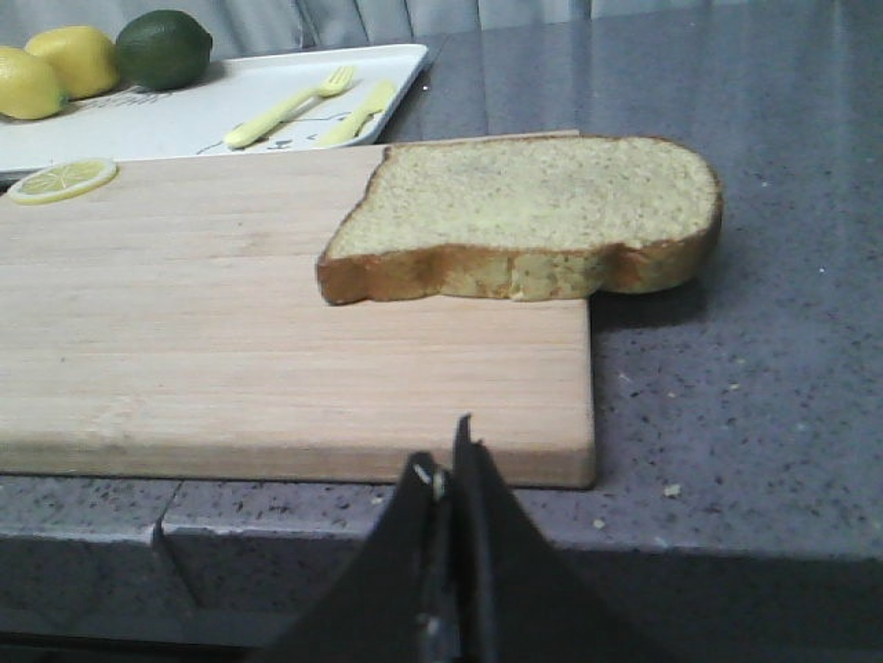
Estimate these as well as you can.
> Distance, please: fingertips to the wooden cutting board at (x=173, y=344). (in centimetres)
15.8 cm
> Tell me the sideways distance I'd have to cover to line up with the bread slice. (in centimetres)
Right 3.2 cm
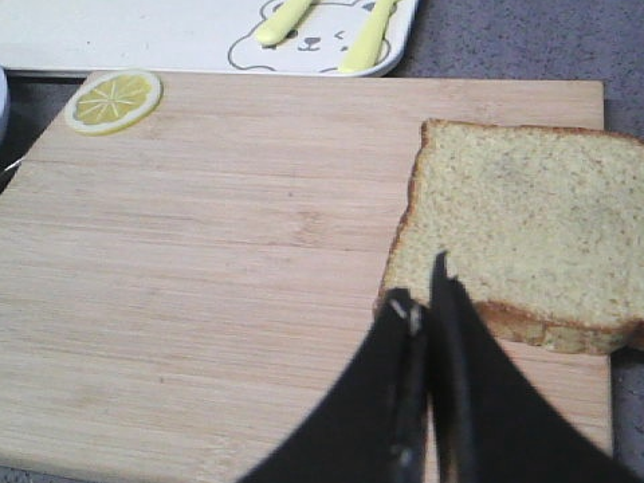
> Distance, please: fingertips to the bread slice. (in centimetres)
18.0 cm
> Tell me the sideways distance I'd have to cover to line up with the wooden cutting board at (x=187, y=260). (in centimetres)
Left 11.4 cm
